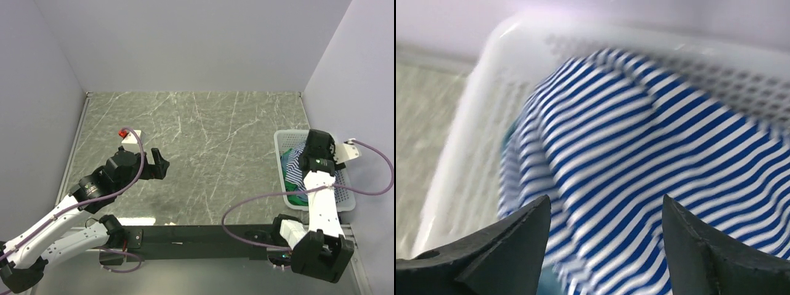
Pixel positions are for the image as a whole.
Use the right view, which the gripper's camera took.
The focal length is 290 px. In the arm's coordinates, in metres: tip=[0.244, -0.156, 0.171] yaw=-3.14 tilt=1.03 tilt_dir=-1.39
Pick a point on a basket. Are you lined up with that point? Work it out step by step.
Basket: at (462, 119)
Where the gripper would land, going straight down: (629, 205)
Error right in the picture ≈ -0.155 m
Error up in the picture ≈ 0.075 m
Picture right, in the arm's axes = (cos(yaw), sin(yaw)) = (cos(-3.14), sin(-3.14)) = (-1.000, -0.002)
Picture up, in the arm's axes = (-sin(yaw), cos(yaw)) = (0.002, -1.000)
Move = error right × picture right + error up × picture up = -0.155 × (-1.000, -0.002) + 0.075 × (0.002, -1.000) = (0.155, -0.075) m
Target = tip + move = (0.244, -0.156) + (0.155, -0.075) = (0.399, -0.231) m
Length of the move = √(0.155² + (-0.075)²) = 0.172 m
Lined up (within 0.02 m)? 0.172 ≥ 0.02, so no
